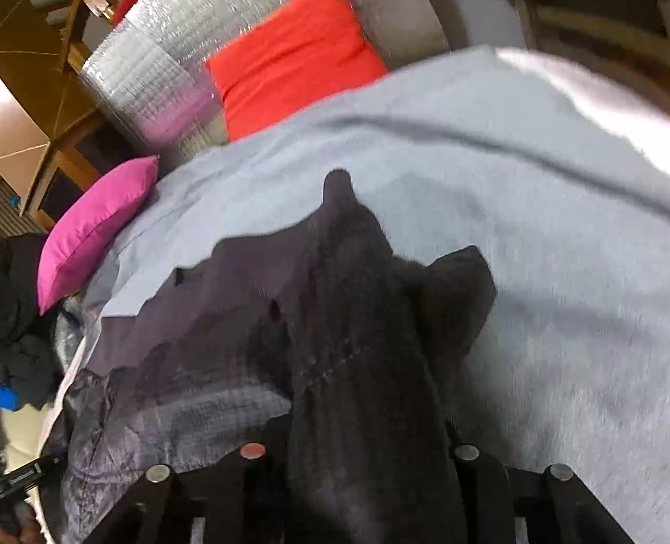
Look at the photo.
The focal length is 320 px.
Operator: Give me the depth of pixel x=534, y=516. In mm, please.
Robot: 55 millimetres
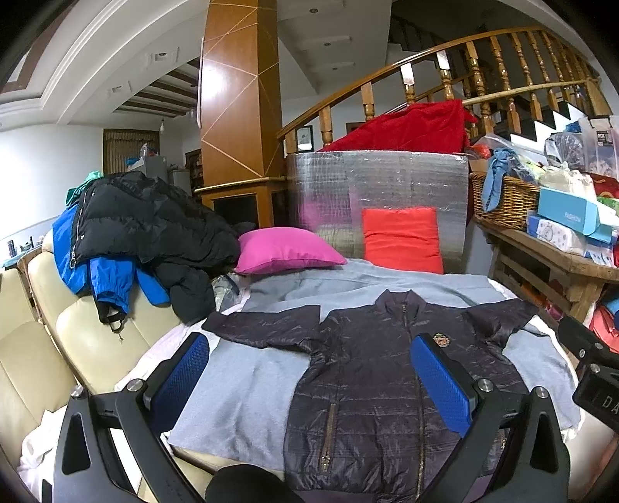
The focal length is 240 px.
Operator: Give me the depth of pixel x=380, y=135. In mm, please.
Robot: 1066 millimetres
